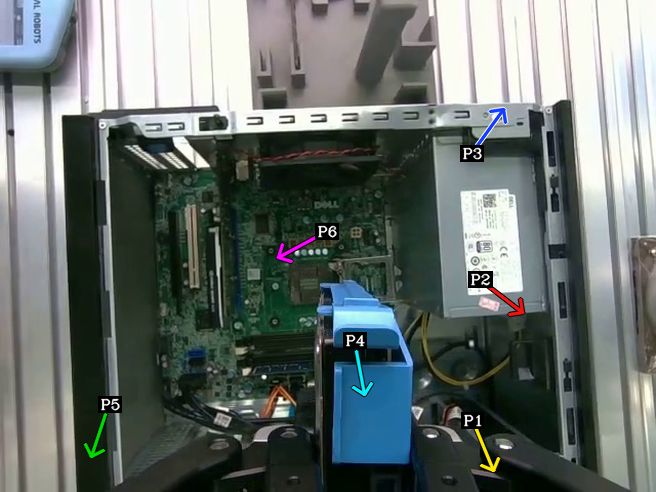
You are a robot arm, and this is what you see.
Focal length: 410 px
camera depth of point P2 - 30.2cm
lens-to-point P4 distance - 10.7cm
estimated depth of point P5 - 26.4cm
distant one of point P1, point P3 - point P3
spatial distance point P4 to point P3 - 26.3cm
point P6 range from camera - 43.3cm
